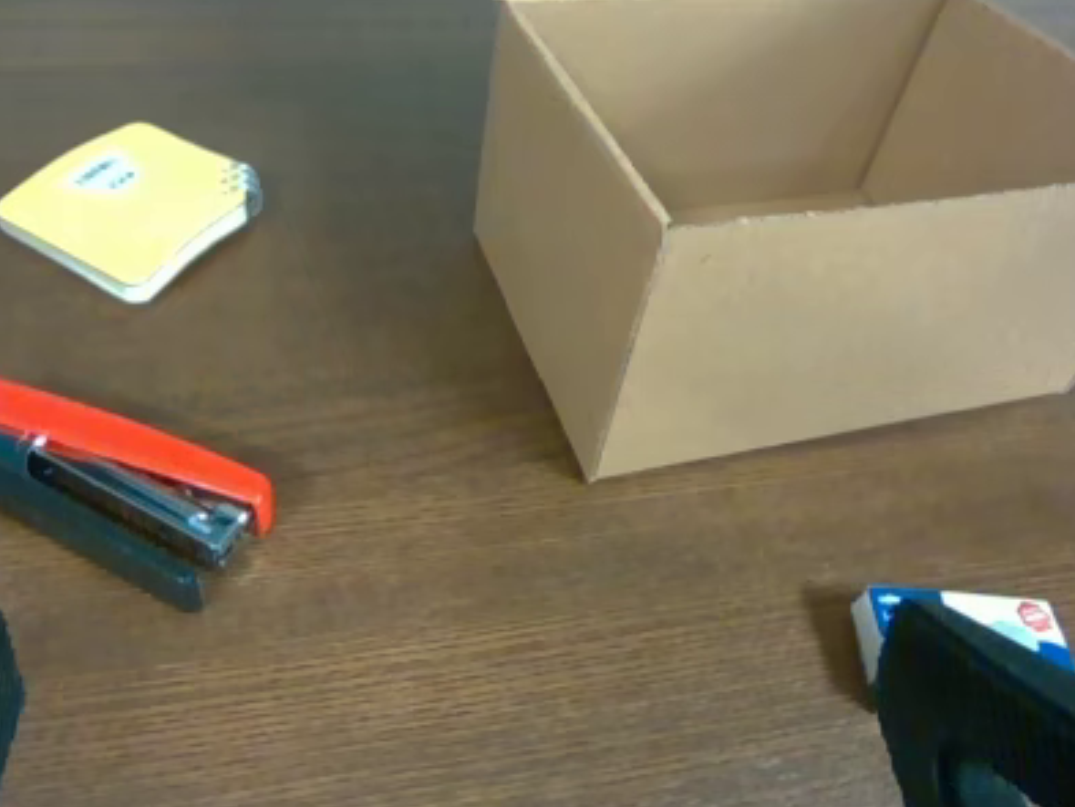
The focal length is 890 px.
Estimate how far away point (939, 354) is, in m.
0.284
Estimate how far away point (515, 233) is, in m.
0.317
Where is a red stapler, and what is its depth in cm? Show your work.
Position in the image: (132, 493)
Endpoints: (69, 541), (129, 422)
Span in the image = √((129 - 69)² + (541 - 422)²) = 133 px
Physical span ≈ 3.7 cm
Depth = focal length · physical span / span in the image = 890 · 3.7 / 133 = 24.8 cm
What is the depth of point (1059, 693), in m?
0.070
